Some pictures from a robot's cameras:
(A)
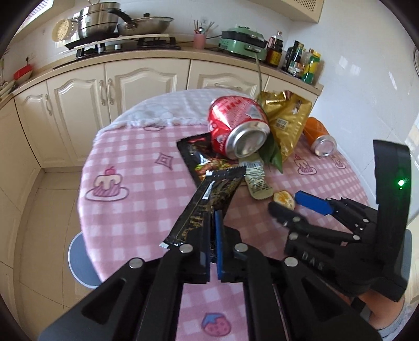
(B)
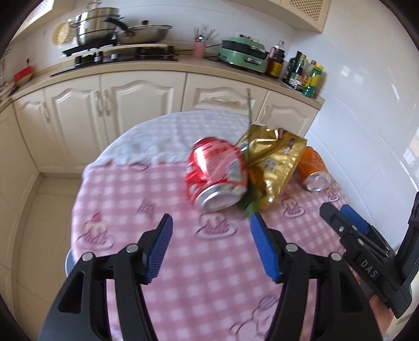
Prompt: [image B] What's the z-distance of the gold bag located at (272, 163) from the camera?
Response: It's roughly 242 mm from the lens.

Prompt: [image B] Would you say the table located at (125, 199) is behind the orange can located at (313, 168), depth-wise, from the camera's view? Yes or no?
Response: No.

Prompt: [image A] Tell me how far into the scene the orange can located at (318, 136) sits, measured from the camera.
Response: The camera is 262 mm from the orange can located at (318, 136).

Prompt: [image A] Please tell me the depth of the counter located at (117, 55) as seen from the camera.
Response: 469 mm from the camera.

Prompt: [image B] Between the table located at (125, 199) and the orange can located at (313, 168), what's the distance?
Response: Roughly 329 mm.

